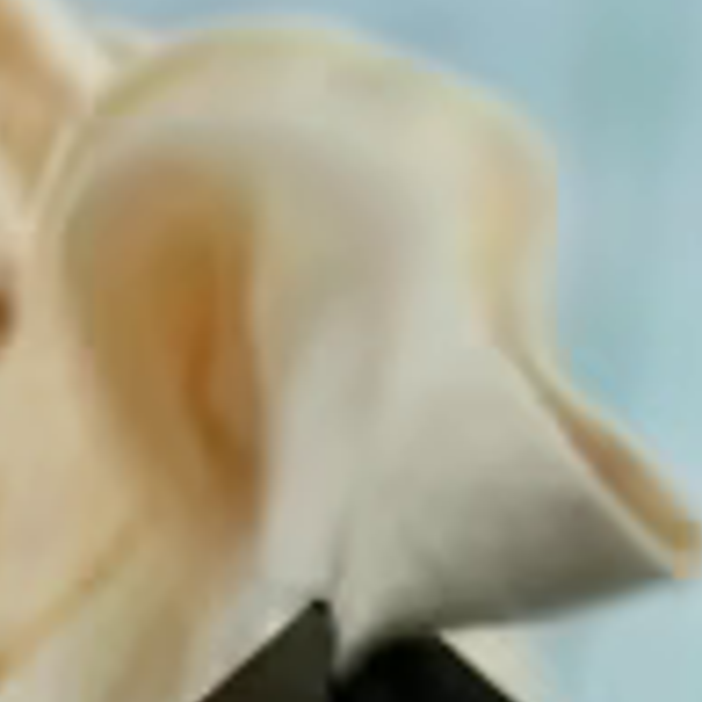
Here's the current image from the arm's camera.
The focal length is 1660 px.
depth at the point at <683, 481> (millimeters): 494
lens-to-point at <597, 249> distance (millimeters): 514
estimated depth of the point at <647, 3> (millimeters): 512
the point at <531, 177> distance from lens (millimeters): 523
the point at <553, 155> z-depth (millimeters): 522
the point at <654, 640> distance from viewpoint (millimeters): 493
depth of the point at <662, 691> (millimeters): 490
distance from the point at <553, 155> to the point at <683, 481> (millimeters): 110
